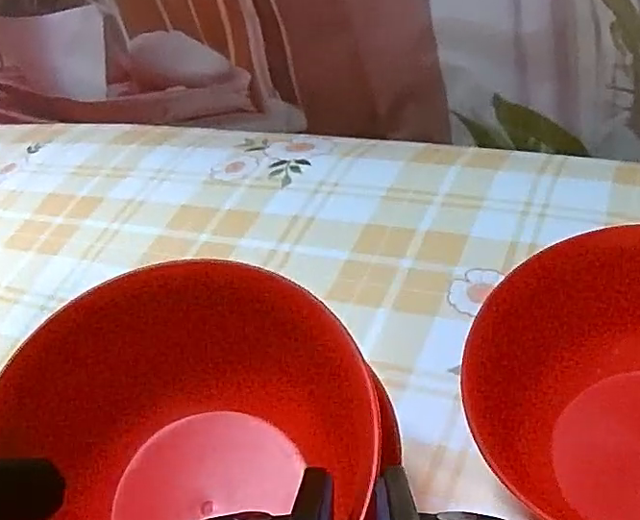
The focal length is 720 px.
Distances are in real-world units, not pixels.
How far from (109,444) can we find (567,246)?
15.7cm

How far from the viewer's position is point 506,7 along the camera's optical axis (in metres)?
0.39

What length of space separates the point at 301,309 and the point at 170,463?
6.3 cm

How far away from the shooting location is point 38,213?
42.5 centimetres

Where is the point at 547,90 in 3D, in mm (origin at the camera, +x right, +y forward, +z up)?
(136, 413, 104)

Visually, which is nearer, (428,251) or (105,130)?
(428,251)

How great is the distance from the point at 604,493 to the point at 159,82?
18.21 inches

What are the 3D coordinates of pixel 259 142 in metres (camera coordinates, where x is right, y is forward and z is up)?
(-0.037, 0.436, 0.072)

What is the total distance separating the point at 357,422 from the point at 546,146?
0.32 m

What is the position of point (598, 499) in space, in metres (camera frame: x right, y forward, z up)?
(0.090, 0.211, -0.077)

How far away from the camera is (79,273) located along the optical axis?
367mm

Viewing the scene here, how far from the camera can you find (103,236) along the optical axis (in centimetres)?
38.7

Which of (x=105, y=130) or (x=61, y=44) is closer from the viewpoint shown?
(x=105, y=130)

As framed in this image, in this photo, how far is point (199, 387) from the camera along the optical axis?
205 millimetres

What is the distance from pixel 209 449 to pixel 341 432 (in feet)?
0.14

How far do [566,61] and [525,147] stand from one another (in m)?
0.07

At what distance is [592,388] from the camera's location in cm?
23.7

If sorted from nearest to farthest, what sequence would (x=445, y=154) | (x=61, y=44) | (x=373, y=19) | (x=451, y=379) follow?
(x=451, y=379) < (x=445, y=154) < (x=373, y=19) < (x=61, y=44)

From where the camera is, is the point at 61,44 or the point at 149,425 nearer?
the point at 149,425

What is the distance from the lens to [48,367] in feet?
0.62

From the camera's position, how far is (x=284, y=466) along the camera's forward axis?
0.629ft

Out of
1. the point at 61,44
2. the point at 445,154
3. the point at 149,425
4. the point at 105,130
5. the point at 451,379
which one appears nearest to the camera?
the point at 149,425

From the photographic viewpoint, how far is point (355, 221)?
347 millimetres
